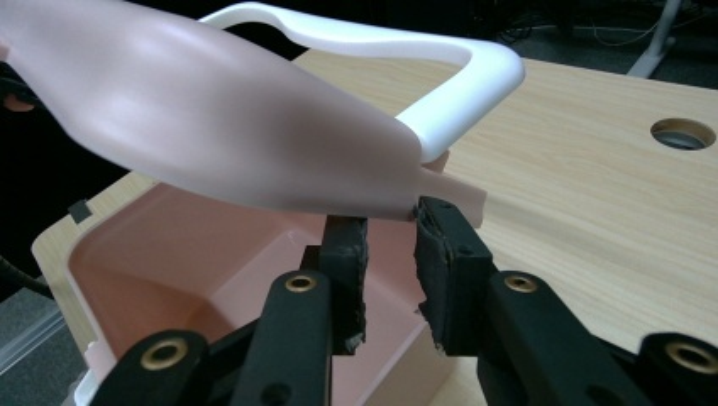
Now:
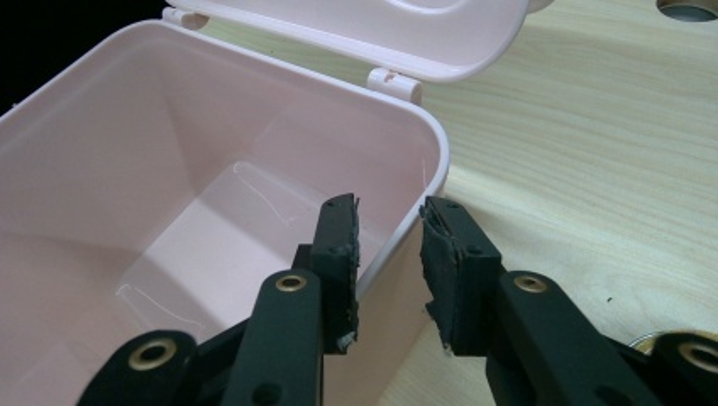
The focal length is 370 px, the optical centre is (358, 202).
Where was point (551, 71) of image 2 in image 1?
[561, 180]
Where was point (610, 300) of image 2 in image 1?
hidden
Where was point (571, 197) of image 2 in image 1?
[577, 291]
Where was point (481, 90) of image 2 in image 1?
[502, 190]
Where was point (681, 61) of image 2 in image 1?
[671, 182]
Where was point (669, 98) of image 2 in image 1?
[661, 213]
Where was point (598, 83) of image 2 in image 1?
[601, 194]
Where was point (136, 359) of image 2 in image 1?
on the gripper
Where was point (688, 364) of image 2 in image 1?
on the gripper
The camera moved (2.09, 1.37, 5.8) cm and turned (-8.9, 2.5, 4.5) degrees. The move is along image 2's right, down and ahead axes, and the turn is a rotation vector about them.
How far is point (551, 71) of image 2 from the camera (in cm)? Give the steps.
Same point in image 1: (561, 180)
Lens distortion: small
With the camera's turn undone = (561, 180) rotated by (8.9, -2.5, -4.5) degrees = (541, 107)
Shift in y = 107 - 71 = 36 px
Pixels from centre = 107 - 202 = -95 px
Depth = (focal length · move down - pixels from centre · move ahead) / shift = (370 · 1.37 - (-95) · 5.8) / 36 = (506.9 - (-551)) / 36 = 1057.9 / 36 = 29.4 cm
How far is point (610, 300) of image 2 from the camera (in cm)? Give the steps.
Same point in image 1: hidden, so can't triangulate
Depth by eye ≈ 19.8 cm
